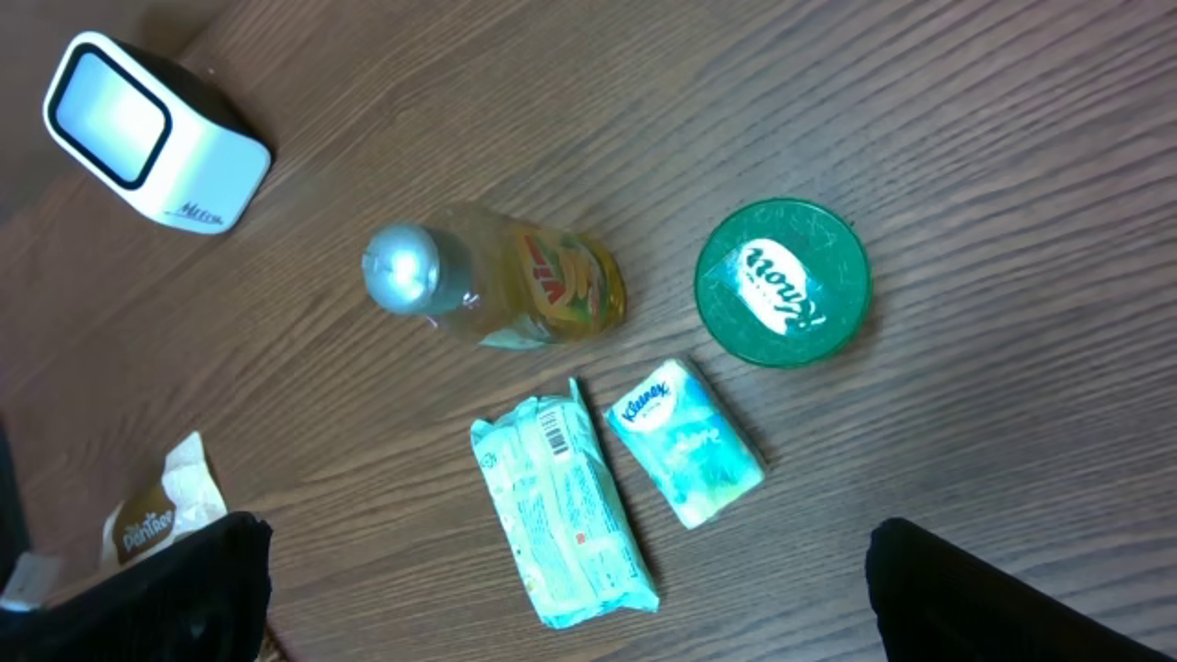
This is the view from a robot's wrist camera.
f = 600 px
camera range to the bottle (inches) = 9.1
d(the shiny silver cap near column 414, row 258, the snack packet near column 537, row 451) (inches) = 6.7
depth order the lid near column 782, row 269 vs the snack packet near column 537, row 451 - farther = snack packet
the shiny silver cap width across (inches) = 1.4
